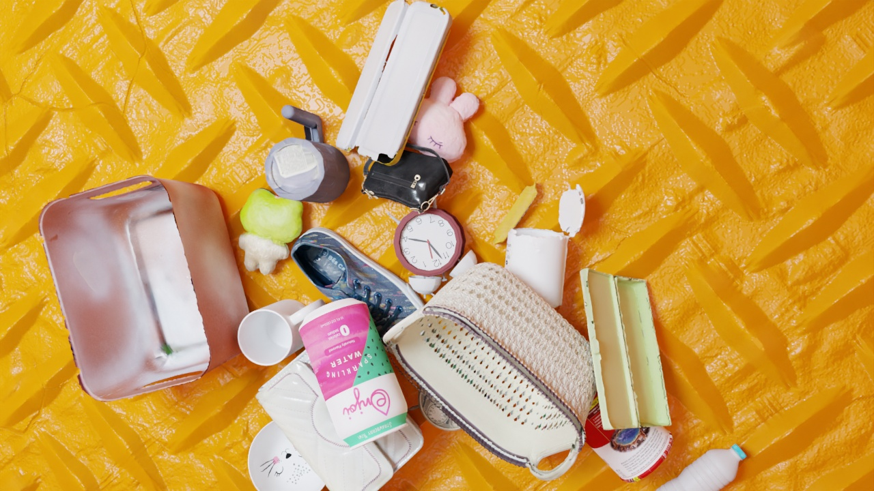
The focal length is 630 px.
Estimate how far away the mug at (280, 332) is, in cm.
84.6
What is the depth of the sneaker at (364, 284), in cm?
83.6
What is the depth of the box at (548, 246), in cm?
80.1
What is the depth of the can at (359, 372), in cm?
75.3
